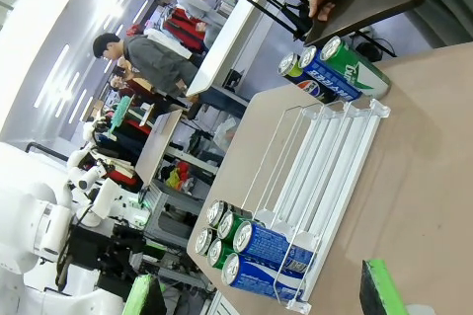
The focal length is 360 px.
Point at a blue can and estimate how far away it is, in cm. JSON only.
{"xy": [310, 63], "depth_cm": 63.8}
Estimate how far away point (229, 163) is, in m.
1.15
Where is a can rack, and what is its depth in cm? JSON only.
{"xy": [317, 168], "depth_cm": 70.2}
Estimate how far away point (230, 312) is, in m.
1.05
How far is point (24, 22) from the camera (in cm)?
307.2
